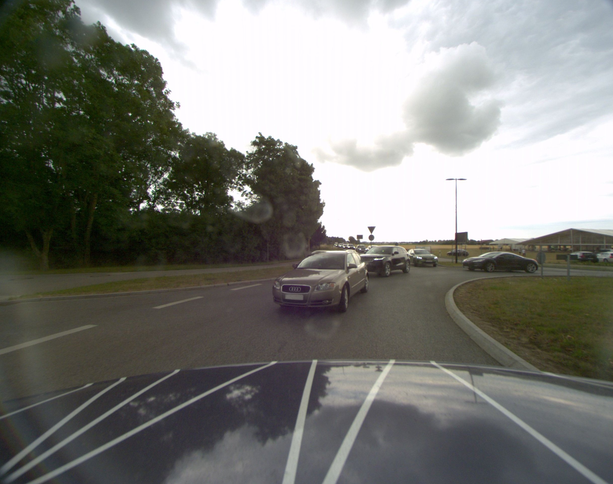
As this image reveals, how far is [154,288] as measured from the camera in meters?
9.59

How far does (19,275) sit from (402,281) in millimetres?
20632

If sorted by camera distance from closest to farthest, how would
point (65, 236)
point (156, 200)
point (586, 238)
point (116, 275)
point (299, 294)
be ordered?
point (299, 294), point (116, 275), point (65, 236), point (156, 200), point (586, 238)

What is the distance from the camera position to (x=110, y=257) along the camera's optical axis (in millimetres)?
17870

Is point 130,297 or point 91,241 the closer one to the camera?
point 130,297

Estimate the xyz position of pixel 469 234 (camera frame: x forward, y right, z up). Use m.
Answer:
(20.23, 14.80, 0.68)

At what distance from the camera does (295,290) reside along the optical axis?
4783 millimetres

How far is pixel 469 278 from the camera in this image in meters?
11.9

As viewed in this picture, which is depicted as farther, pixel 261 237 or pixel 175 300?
pixel 261 237

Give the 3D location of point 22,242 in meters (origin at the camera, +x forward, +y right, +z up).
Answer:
(15.70, -18.46, -0.01)

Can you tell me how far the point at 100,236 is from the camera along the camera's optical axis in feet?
62.1

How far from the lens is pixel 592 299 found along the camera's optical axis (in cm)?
537

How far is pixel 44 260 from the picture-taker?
14.5 meters

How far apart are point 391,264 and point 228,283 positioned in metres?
8.31

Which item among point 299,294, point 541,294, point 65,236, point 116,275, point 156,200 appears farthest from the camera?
point 156,200

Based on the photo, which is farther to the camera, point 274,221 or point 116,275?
point 274,221

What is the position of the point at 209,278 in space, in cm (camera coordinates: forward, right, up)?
(1195, -495, -189)

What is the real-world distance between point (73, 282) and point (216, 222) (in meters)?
9.16

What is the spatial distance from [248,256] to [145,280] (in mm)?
8779

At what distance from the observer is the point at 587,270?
18406 millimetres

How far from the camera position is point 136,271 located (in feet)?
47.9

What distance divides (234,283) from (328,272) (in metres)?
5.05

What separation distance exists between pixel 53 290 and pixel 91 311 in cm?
516
